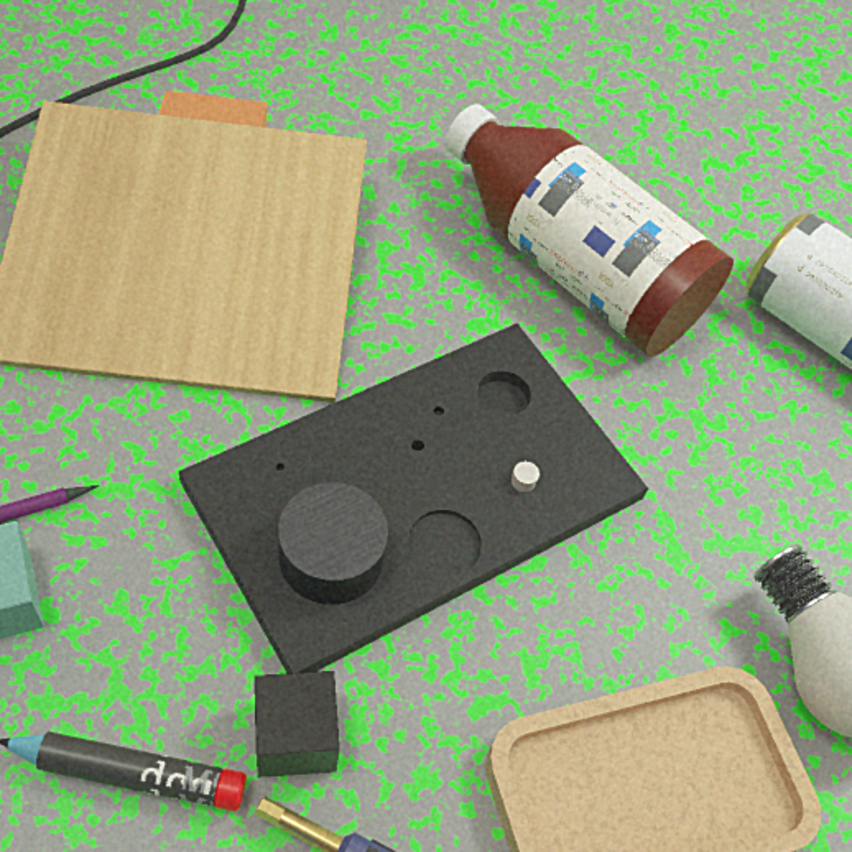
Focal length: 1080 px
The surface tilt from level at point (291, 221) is 11 deg.
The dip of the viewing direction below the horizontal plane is 56 deg.
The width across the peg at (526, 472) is 12 millimetres.
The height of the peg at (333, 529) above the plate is 25 millimetres.
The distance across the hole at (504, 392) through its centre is 27 millimetres.
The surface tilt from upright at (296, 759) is 2 deg.
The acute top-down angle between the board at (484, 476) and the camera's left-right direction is 32 deg.
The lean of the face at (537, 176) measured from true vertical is 55 deg.
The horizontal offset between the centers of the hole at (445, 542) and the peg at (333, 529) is 52 millimetres.
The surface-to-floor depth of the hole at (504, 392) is 9 millimetres.
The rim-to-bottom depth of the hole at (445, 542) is 4 millimetres.
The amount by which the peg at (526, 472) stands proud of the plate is 8 millimetres.
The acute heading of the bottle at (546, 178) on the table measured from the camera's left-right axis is 47 deg.
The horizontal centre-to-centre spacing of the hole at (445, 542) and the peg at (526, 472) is 51 millimetres.
